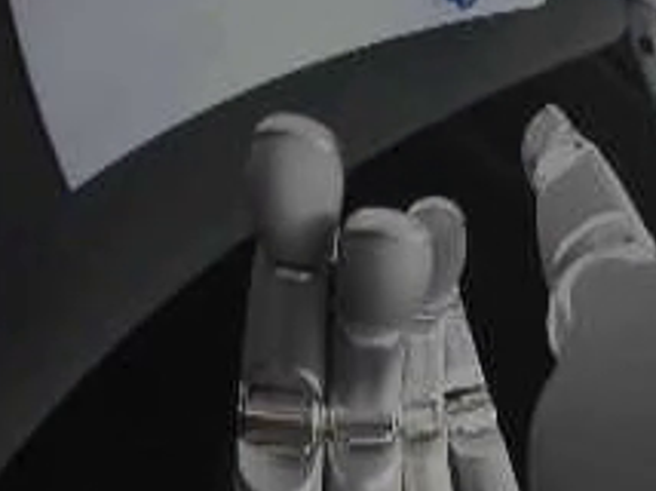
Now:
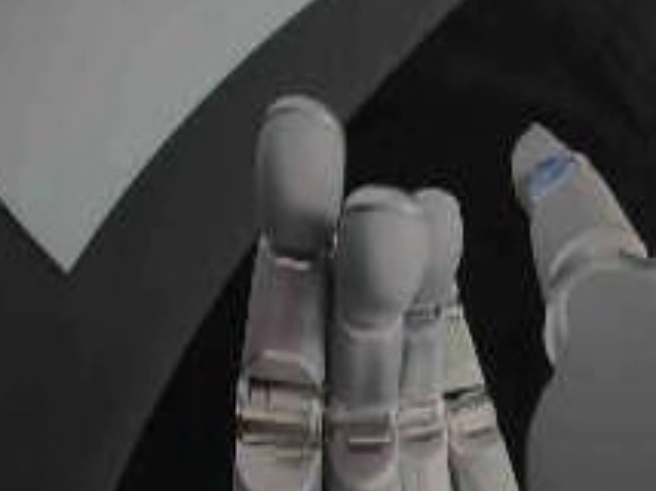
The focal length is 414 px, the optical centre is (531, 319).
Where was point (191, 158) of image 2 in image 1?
[219, 140]
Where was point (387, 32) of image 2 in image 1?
[424, 97]
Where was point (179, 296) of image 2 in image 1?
[164, 264]
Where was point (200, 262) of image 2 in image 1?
[194, 241]
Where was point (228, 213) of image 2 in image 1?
[234, 205]
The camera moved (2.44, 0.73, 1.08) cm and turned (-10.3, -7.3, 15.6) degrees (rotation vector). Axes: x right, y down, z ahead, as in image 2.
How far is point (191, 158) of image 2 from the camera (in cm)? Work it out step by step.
In image 1: (219, 140)
Lens distortion: too large to triangulate
Depth by eye ≈ 18.3 cm
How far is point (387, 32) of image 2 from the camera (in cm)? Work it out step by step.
In image 1: (424, 97)
Lens distortion: too large to triangulate
Depth by eye ≈ 32.7 cm
